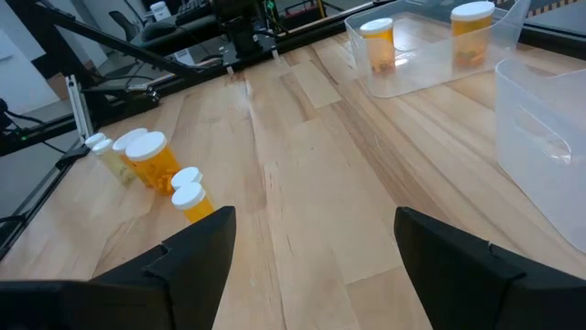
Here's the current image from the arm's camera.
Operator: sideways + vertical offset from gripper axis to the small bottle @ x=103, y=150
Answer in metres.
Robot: The sideways and vertical offset from the gripper's axis to the small bottle @ x=103, y=150 is 0.259 metres to the left and 0.061 metres down.
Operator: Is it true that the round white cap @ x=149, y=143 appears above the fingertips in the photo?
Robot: Yes.
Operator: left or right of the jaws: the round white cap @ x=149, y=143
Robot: left
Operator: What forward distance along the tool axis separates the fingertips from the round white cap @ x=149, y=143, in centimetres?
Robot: It's 22.1 centimetres.
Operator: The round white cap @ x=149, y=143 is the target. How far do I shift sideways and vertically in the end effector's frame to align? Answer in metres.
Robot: It's 0.169 metres to the left and 0.036 metres down.
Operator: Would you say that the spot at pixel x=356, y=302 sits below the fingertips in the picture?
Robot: Yes.
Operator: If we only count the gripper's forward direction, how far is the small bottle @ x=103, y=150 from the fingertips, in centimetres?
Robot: Roughly 27.4 centimetres ahead of the tips.
